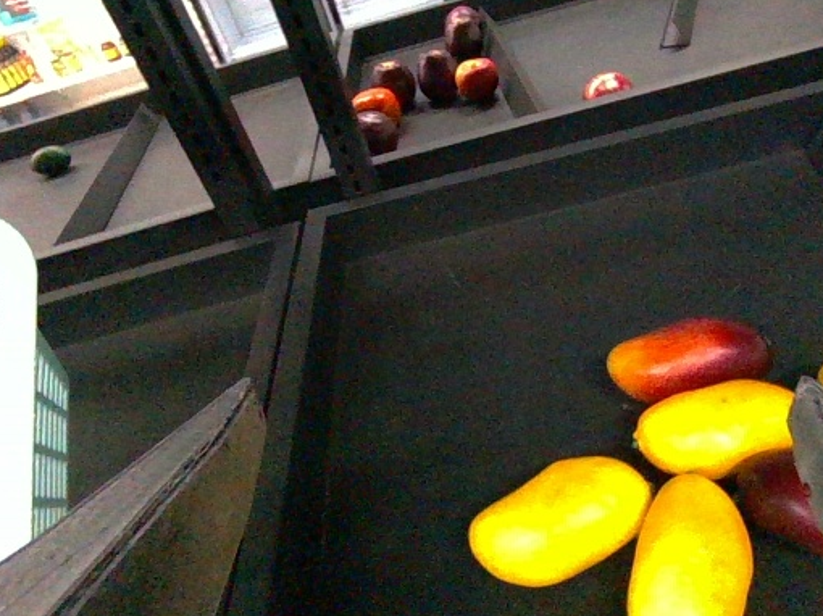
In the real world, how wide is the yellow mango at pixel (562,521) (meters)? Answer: I'd put it at 0.065 m.
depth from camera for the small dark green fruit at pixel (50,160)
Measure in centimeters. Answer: Roughly 141.0 cm.
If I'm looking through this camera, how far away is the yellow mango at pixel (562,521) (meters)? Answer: 0.415 m from the camera.
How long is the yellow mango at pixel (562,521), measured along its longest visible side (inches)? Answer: I make the yellow mango at pixel (562,521) about 4.7 in.
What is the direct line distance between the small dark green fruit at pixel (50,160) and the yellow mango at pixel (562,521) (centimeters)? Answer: It's about 143.8 cm.
